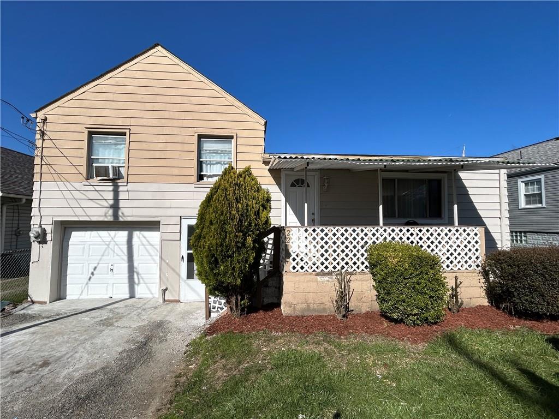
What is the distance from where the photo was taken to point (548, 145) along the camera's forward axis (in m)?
15.2

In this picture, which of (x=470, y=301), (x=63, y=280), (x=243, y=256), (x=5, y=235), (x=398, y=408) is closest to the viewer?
(x=398, y=408)

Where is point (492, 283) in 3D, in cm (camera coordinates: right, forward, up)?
(419, 526, -146)

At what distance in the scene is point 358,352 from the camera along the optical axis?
3723 millimetres

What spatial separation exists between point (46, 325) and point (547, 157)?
21442 millimetres

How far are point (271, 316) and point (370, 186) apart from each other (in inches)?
177

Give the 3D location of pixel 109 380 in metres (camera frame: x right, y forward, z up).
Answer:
(-2.22, 3.48, -2.23)

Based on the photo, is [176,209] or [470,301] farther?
[176,209]

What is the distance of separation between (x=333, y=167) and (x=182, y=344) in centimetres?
485

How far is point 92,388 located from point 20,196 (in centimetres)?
1010

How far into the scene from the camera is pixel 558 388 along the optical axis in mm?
2893

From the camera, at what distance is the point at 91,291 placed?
707 cm

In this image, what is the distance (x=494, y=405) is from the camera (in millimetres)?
2654

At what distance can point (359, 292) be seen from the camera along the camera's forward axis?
514 cm

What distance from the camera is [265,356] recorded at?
3.71 metres

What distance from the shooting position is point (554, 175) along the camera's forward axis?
12766mm

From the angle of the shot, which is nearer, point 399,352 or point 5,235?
point 399,352

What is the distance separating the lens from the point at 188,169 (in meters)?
7.12

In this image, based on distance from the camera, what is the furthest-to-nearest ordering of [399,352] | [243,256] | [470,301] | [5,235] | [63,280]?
[5,235], [63,280], [470,301], [243,256], [399,352]

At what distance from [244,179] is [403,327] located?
3.66 meters

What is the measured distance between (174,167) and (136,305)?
359 centimetres

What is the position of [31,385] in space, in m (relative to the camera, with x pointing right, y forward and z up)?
(-3.17, 3.42, -2.25)

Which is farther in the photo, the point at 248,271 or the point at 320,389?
the point at 248,271
